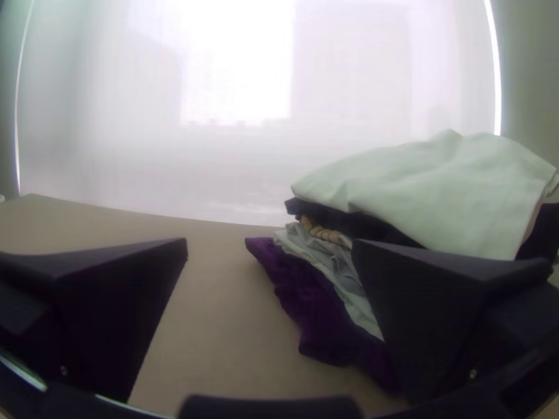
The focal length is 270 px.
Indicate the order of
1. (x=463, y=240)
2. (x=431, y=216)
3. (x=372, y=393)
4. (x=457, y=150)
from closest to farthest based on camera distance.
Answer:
(x=463, y=240) < (x=431, y=216) < (x=372, y=393) < (x=457, y=150)

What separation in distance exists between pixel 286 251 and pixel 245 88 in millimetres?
457

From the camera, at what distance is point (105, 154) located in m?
0.71

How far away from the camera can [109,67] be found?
0.62m

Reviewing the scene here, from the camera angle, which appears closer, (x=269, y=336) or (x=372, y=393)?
(x=372, y=393)

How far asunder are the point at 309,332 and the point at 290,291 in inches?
2.82

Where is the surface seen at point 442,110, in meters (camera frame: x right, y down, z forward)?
(0.451, -0.255, 0.593)

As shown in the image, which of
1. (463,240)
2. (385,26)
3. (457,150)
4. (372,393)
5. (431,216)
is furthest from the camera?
(385,26)

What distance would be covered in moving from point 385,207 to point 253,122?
52.8 centimetres

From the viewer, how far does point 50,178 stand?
2.496ft

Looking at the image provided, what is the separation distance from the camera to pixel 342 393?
0.19 meters

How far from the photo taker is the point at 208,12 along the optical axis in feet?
1.84

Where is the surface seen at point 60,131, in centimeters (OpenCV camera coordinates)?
(-80.6, -25.8, 70.1)

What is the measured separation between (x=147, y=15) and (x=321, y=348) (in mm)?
897

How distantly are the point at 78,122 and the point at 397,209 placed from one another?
963 millimetres

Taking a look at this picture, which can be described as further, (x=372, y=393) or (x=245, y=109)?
(x=245, y=109)

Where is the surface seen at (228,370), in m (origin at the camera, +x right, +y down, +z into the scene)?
(-0.046, 0.153, 0.215)

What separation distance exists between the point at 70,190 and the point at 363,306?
3.309 feet

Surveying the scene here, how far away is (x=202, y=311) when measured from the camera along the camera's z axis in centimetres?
29.6

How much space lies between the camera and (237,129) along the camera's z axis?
652 millimetres

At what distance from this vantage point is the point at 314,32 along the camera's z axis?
563 millimetres

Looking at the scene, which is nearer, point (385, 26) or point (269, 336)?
point (269, 336)

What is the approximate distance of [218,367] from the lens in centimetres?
21.7
